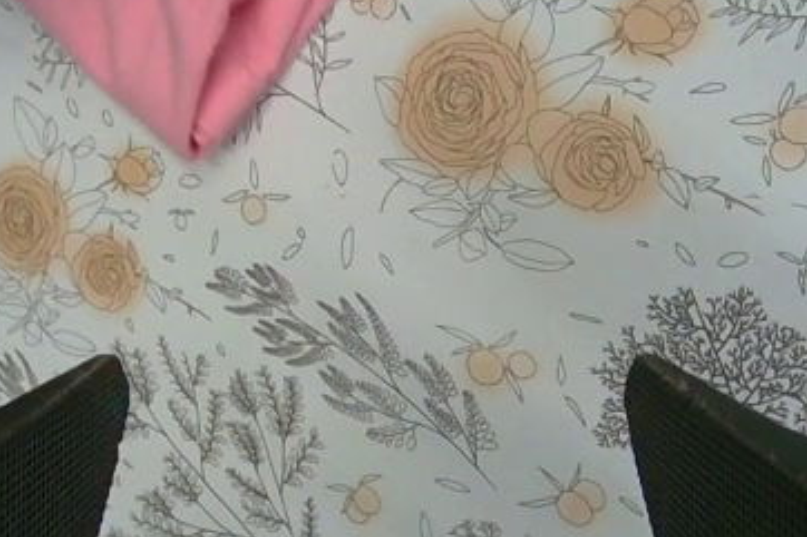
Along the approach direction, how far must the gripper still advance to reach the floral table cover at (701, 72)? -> roughly 10.3 cm
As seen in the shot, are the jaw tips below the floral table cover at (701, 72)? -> yes
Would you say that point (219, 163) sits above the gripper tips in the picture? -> yes
